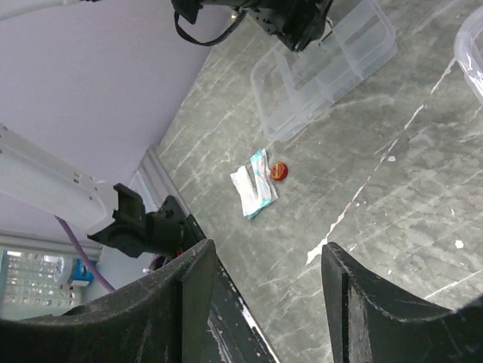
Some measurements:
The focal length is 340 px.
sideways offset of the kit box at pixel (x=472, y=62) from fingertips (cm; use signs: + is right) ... 11.7
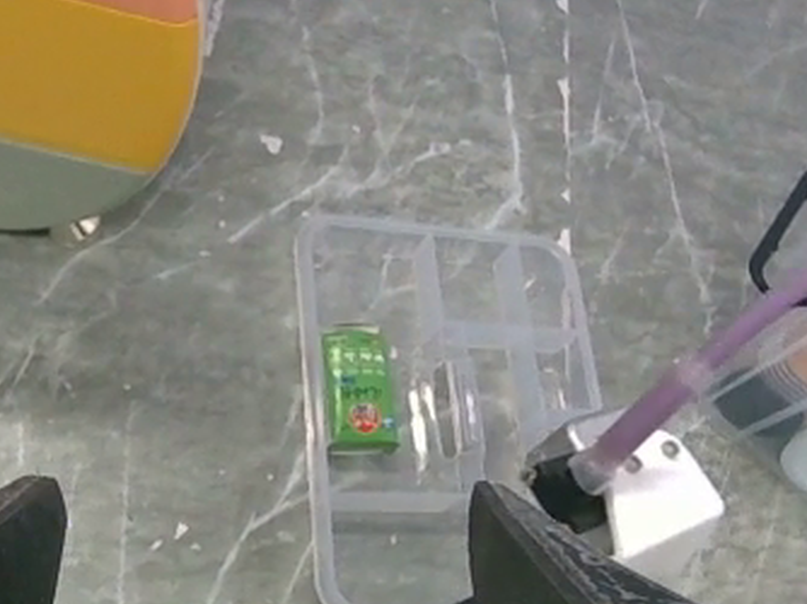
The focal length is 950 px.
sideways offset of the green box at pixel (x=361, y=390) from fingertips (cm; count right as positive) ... 2.4
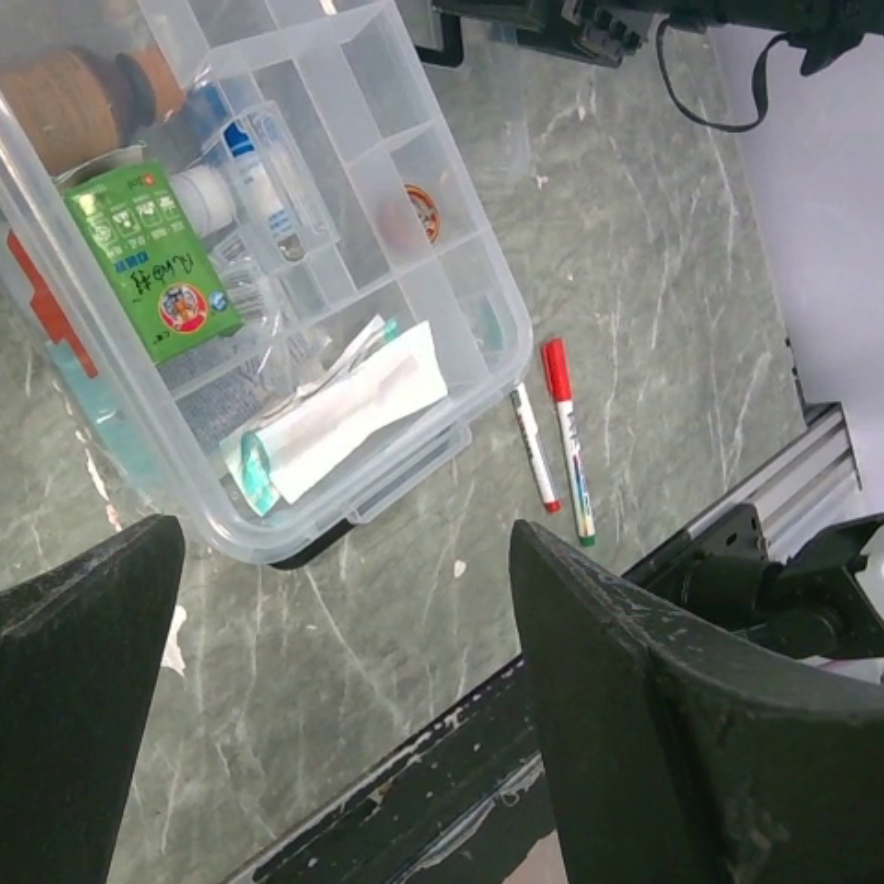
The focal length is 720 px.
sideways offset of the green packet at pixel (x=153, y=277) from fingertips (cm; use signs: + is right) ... -6.8
